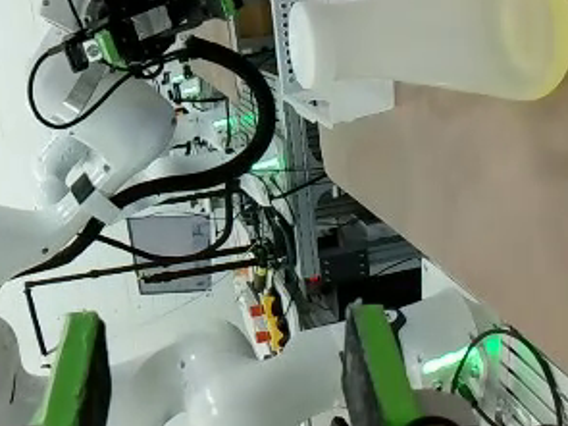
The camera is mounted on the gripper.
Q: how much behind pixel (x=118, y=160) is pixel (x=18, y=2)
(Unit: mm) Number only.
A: 3234
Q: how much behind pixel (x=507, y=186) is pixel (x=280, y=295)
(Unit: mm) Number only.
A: 1638
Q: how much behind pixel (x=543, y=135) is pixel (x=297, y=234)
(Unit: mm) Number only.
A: 1556
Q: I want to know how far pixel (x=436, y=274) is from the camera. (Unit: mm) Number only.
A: 1022
